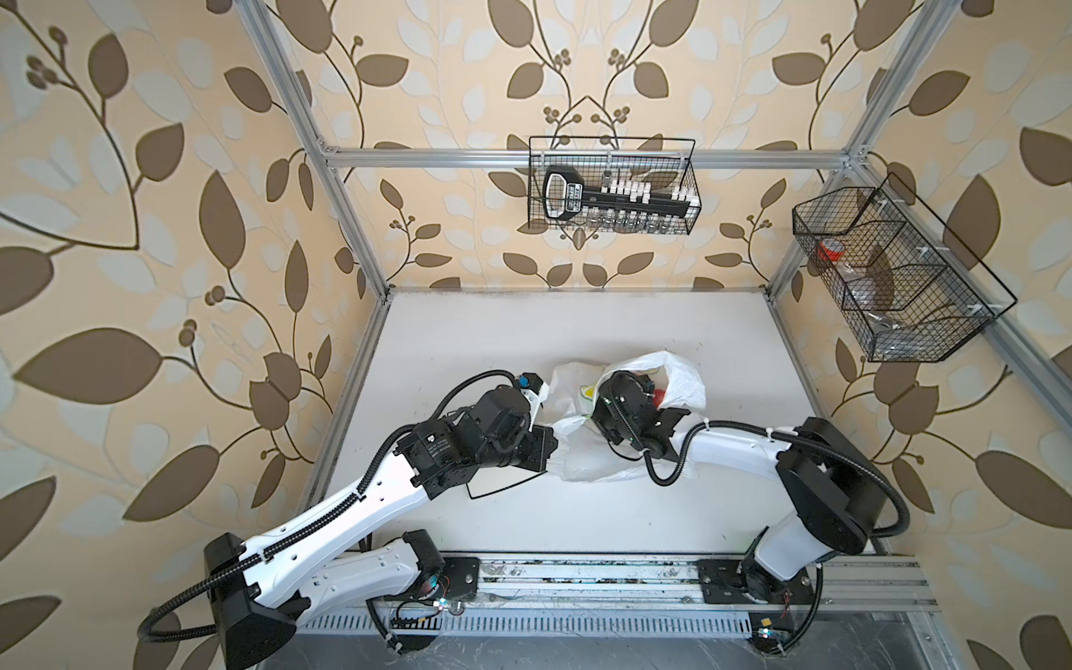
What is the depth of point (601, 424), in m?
0.804
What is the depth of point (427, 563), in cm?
64.3
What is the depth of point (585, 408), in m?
0.771
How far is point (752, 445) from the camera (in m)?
0.522
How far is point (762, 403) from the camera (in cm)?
98.8
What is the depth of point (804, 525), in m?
0.491
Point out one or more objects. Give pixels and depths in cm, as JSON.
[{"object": "aluminium base rail", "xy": [515, 596], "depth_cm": 73.7}]
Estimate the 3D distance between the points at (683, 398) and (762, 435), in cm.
20.8
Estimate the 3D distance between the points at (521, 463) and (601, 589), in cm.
32.7
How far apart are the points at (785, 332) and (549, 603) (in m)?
0.949
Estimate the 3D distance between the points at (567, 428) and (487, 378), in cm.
16.3
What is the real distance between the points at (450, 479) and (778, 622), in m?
0.657
